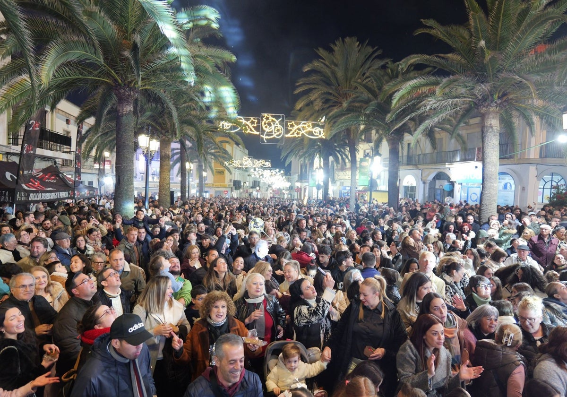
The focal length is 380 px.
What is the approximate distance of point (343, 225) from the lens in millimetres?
11789

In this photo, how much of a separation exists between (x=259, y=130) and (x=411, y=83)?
11.6 m

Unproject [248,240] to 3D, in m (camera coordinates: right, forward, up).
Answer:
(-0.79, 8.57, -0.93)

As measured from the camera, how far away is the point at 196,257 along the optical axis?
6621 millimetres

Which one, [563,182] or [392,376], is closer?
[392,376]

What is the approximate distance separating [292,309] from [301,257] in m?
2.93

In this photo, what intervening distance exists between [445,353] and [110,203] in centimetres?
2244

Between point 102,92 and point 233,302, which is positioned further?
point 102,92

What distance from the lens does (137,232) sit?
25.3 feet

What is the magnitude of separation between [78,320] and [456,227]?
11.2 metres

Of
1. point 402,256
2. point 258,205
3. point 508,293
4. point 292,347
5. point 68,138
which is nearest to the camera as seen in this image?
point 292,347

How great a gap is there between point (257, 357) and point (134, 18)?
32.8 ft

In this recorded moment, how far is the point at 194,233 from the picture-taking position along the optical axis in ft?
27.6

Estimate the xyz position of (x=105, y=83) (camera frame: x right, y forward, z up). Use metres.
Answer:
(-5.53, 11.91, 3.55)

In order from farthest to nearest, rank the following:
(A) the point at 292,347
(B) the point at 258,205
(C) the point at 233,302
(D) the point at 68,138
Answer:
(D) the point at 68,138 → (B) the point at 258,205 → (C) the point at 233,302 → (A) the point at 292,347

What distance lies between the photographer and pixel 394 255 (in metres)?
8.34

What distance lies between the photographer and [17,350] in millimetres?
3107

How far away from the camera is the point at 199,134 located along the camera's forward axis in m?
15.3

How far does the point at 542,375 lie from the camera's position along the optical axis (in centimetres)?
304

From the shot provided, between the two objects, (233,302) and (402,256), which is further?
(402,256)

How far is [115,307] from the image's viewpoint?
13.8 feet

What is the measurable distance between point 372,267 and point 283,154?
26.2 metres

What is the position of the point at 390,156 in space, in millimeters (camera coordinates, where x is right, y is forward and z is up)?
(5800, 20797, 2266)
